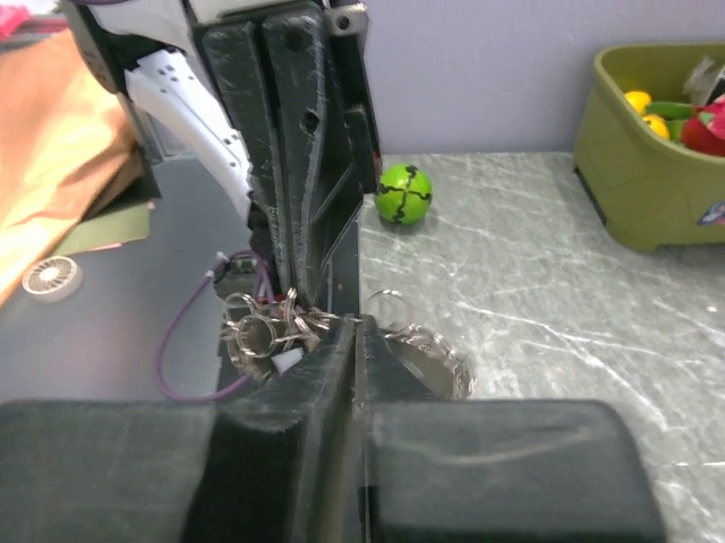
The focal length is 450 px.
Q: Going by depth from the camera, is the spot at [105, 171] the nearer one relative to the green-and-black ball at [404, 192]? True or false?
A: False
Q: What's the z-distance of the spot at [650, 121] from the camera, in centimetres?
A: Roughly 61 cm
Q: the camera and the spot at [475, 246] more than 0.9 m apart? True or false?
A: False
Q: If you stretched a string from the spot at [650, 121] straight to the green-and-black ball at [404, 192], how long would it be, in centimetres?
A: Roughly 36 cm
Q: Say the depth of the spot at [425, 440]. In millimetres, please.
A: Roughly 32 mm
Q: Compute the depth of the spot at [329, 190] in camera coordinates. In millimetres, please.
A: Roughly 223 mm
